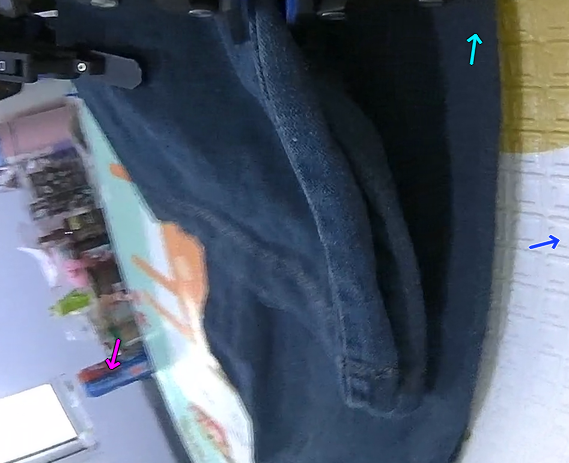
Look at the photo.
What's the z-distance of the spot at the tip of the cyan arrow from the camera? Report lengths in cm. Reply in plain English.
Depth: 13.3 centimeters.

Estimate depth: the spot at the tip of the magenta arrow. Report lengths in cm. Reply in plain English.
It's about 84.3 centimeters away.

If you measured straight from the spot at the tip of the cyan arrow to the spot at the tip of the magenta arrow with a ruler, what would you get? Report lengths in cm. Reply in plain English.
About 88.7 centimeters.

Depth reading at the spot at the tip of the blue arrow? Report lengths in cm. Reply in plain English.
Somewhere near 15.5 centimeters.

